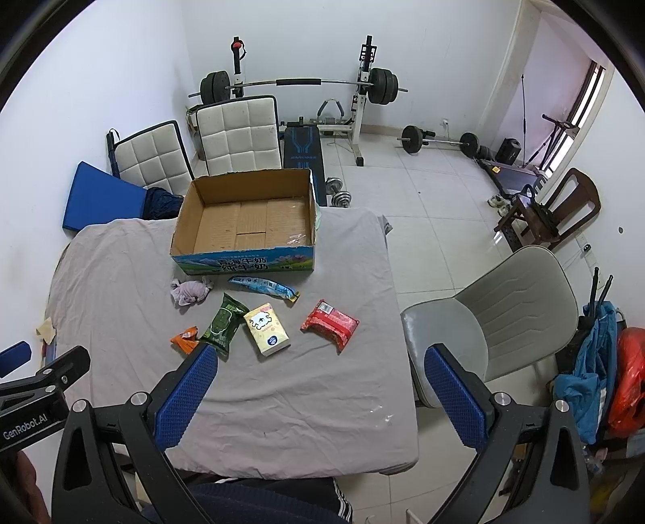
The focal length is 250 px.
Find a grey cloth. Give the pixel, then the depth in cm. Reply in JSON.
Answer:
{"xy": [281, 383], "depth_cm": 46.2}

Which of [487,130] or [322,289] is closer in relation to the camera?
[322,289]

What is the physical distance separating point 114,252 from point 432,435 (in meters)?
1.543

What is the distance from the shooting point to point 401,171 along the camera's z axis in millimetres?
1914

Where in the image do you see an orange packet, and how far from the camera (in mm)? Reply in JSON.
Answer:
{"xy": [184, 339], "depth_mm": 444}

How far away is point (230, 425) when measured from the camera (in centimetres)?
40.8

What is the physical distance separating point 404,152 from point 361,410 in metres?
2.276

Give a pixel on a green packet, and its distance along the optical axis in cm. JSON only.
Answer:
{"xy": [221, 325], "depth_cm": 47.6}

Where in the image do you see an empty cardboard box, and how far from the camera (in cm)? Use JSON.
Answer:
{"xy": [246, 213], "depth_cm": 65.8}

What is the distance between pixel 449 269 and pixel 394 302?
112.3cm

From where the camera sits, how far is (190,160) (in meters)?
1.784

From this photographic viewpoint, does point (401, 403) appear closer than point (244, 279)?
Yes

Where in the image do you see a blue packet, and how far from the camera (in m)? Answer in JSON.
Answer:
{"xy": [263, 287], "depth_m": 0.551}

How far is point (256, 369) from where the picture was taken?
0.472m

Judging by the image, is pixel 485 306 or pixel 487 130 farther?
pixel 487 130

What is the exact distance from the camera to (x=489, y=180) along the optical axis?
2.030 meters

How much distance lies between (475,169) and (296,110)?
1912 mm

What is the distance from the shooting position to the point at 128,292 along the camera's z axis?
1.725 feet

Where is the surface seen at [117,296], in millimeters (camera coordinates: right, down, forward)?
(-568, 64, 516)

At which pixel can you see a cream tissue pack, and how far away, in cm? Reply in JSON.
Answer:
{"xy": [267, 329], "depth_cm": 47.4}

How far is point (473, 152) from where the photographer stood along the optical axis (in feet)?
6.904

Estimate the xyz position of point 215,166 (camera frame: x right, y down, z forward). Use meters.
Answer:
(-0.544, -0.554, 1.116)

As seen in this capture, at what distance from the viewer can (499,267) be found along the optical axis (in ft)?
2.319
